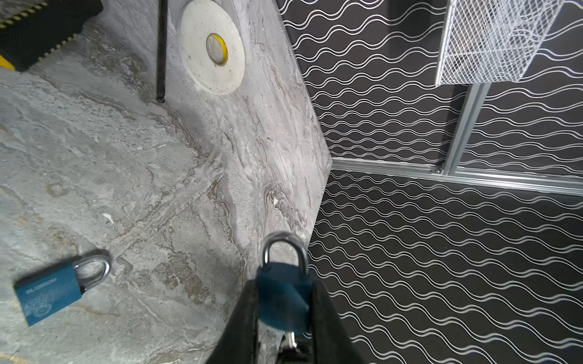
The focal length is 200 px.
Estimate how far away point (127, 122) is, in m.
0.230
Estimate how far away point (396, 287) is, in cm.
59.4
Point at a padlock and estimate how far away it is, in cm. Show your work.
Pixel: (47, 293)
Endpoints: (59, 268), (72, 302)
Apparent size = √((72 − 59)² + (302 − 268)²) = 36 px
Actual size ≈ 3.4 cm
Distance from the camera = focal length × actual size / apparent size = 200 × 3.4 / 36 = 18.9 cm
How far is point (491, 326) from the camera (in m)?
0.478
